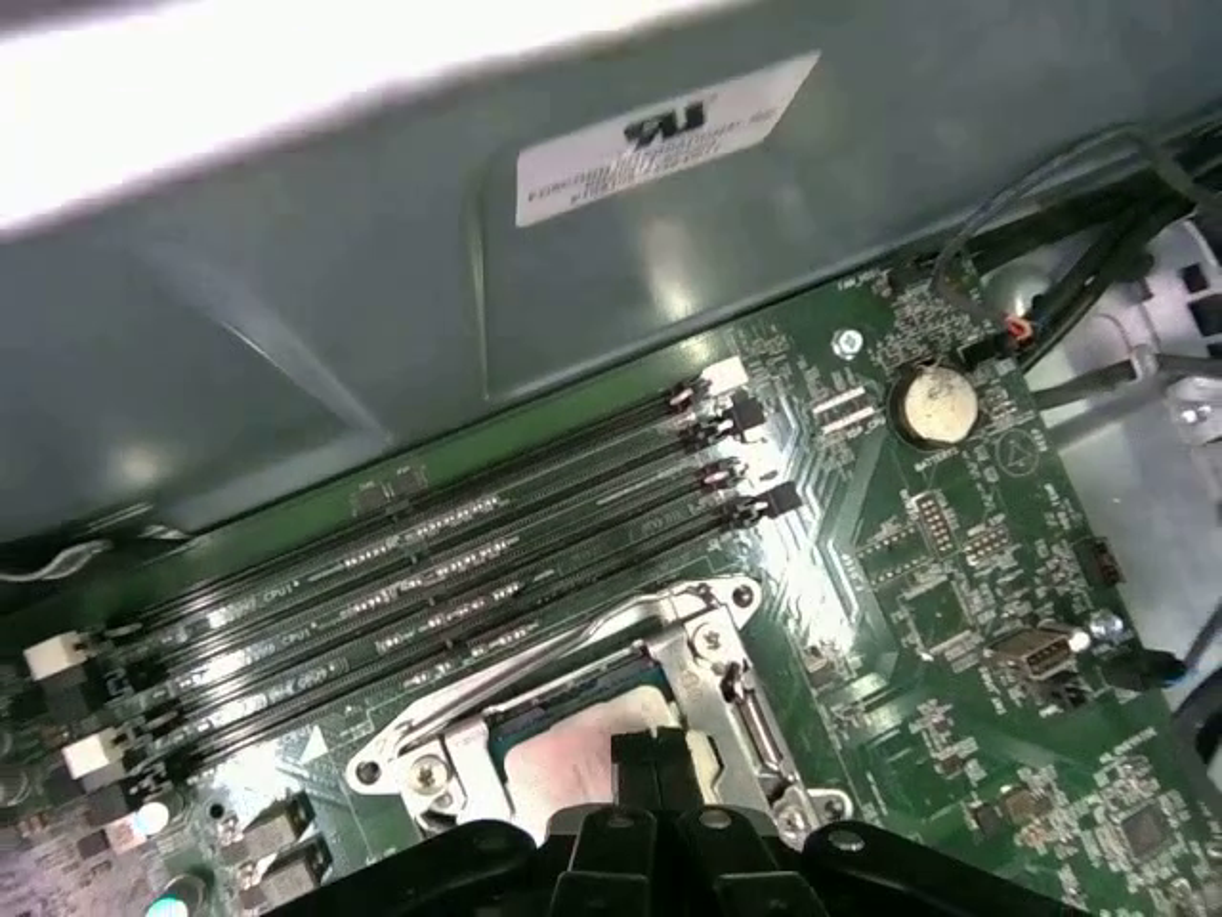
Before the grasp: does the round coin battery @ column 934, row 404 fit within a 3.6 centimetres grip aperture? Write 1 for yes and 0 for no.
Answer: 1
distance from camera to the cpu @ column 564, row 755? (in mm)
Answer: 166 millimetres from the camera.
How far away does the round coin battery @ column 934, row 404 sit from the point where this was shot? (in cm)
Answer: Close to 19.0 centimetres.
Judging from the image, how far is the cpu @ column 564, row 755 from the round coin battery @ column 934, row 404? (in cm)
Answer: About 12.3 centimetres.
